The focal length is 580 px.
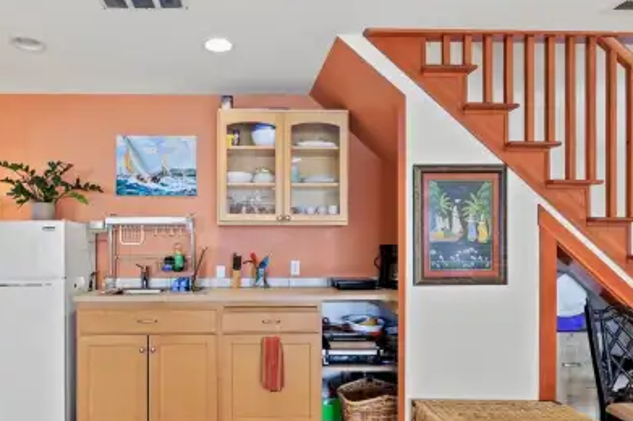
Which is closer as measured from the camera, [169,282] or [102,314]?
[102,314]

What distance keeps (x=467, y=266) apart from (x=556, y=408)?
2.76 feet

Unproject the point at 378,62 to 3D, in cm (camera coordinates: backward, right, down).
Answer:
(-330, 32, -81)

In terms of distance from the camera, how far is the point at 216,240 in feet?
13.8

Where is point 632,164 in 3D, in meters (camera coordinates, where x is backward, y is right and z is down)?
(-3.35, 1.68, -0.24)

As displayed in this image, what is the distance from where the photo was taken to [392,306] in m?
3.80

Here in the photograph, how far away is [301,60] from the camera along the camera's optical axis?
363 centimetres

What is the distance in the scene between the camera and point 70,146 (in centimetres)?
411

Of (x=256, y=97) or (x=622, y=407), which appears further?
(x=256, y=97)

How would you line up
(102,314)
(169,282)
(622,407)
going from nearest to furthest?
1. (622,407)
2. (102,314)
3. (169,282)

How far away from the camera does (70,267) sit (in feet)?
11.5

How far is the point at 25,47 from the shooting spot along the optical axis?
10.5ft

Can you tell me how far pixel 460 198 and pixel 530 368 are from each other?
1.00 metres

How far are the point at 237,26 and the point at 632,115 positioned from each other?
2188 mm

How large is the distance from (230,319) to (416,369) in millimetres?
1139

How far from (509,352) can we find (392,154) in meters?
1.48

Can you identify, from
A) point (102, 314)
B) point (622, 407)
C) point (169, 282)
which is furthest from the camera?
point (169, 282)

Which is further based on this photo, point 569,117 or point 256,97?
point 256,97

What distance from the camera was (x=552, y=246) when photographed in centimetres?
327

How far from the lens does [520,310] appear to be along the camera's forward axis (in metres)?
3.26

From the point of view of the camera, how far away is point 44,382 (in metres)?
3.30

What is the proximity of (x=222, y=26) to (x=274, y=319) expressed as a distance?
5.65 feet

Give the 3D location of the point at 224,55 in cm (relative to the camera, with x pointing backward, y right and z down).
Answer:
(-348, -56, -92)
